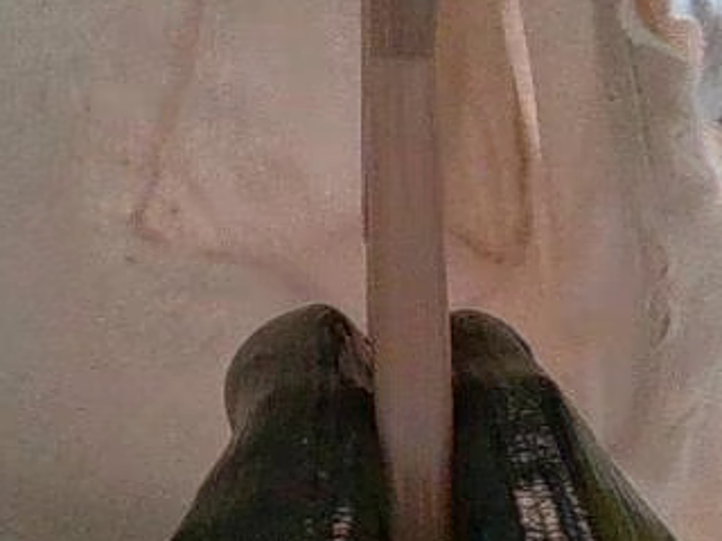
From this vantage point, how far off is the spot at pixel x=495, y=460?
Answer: Approx. 67 millimetres.
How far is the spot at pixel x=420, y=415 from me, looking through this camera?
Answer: Approx. 71 millimetres.
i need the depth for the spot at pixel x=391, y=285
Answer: Approx. 80 millimetres.
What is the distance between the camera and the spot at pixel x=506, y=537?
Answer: Approx. 61 millimetres.
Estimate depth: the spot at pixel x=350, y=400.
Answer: Approx. 73 millimetres.
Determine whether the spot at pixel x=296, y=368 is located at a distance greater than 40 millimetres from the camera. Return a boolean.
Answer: True
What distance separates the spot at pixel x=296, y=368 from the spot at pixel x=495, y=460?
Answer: Approx. 19 millimetres.
